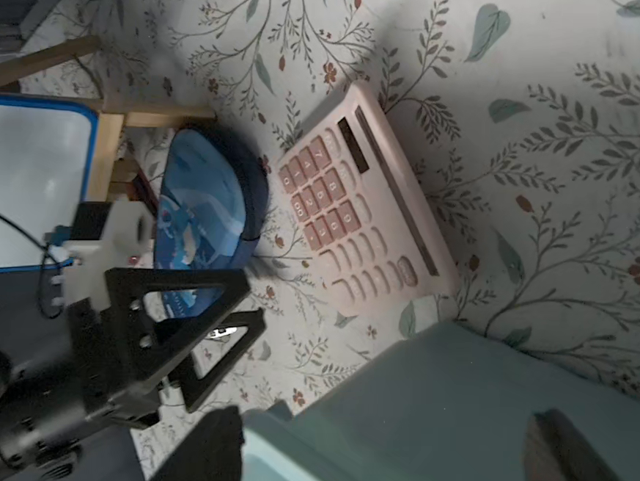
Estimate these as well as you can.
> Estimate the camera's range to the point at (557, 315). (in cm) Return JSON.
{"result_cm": 27.2}
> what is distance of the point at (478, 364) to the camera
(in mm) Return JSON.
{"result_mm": 274}
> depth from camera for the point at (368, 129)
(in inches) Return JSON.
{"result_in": 11.2}
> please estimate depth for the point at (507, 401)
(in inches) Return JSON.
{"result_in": 9.7}
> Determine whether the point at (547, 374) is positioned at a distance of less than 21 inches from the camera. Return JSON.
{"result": true}
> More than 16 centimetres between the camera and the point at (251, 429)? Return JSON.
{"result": true}
